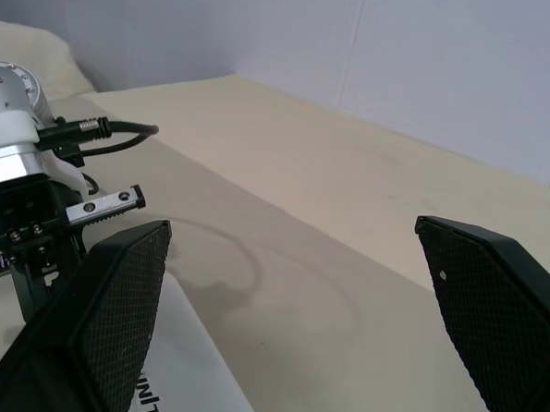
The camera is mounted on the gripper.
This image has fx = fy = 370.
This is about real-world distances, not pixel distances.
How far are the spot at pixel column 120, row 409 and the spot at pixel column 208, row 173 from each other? 393 millimetres
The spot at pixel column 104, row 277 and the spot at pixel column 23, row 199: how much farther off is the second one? 110 millimetres
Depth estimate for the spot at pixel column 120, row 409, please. 67 millimetres
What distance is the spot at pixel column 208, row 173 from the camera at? 448 millimetres
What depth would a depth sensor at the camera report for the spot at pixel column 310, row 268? 323 millimetres
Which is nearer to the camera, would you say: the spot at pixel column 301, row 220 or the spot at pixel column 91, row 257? the spot at pixel column 91, row 257
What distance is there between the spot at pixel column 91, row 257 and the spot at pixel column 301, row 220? 329 millimetres
